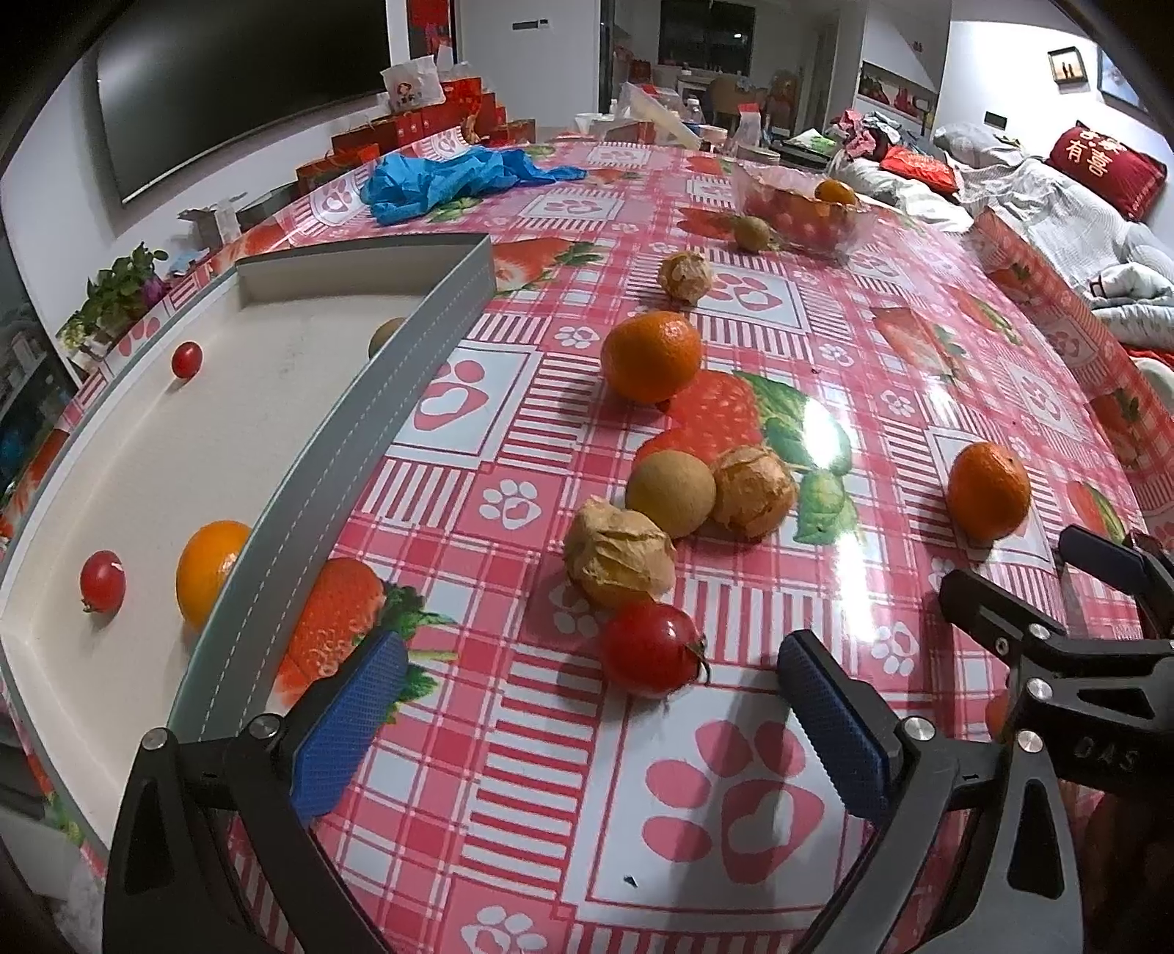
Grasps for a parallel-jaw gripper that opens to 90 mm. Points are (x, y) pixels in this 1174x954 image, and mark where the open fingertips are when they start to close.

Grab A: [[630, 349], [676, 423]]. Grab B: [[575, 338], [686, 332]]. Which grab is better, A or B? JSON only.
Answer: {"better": "A", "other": "misses"}

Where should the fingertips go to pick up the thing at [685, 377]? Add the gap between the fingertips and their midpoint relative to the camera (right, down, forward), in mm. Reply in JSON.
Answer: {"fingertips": [[547, 385], [742, 379]], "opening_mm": 76, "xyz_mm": [22, -46, 165]}

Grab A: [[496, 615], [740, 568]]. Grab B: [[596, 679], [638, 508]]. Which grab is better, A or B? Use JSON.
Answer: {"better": "A", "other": "blocked"}

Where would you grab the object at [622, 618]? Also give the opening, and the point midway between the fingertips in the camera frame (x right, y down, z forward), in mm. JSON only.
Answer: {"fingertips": [[531, 622], [716, 594]], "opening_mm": 50, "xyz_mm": [9, 28, 115]}

